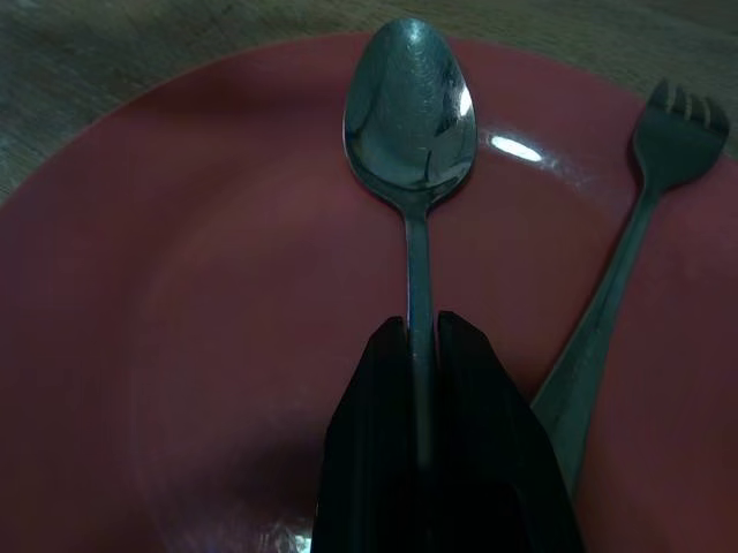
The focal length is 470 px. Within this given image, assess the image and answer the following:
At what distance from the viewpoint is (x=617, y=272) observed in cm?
12.1

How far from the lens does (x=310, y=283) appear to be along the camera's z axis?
0.381 ft

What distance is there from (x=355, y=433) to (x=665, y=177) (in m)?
0.112

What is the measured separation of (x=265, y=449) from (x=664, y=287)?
10.5 centimetres

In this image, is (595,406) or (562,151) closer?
(595,406)

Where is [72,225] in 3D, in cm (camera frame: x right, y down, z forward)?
(-7.3, -1.1, 11.5)

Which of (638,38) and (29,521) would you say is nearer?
(29,521)

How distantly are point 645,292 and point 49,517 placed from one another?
0.458 feet

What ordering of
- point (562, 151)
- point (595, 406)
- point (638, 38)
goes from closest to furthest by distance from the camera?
1. point (595, 406)
2. point (562, 151)
3. point (638, 38)

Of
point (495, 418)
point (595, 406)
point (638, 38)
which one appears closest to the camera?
point (495, 418)

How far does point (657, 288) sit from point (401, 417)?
0.086 metres

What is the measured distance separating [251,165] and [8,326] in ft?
0.229

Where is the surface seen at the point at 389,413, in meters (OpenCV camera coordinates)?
(0.003, 0.022, 0.073)

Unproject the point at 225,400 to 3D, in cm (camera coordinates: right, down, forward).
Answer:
(-3.1, 2.8, 10.2)

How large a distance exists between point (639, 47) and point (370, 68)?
0.126 meters

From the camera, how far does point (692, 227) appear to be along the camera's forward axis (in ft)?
0.411

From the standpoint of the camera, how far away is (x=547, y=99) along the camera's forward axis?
0.472ft

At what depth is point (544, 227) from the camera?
0.126 m

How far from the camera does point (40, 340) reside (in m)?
0.100

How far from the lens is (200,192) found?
13.0cm

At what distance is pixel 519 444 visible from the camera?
6.8cm

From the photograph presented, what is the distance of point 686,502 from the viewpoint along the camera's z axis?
0.296 feet

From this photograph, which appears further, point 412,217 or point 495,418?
point 412,217
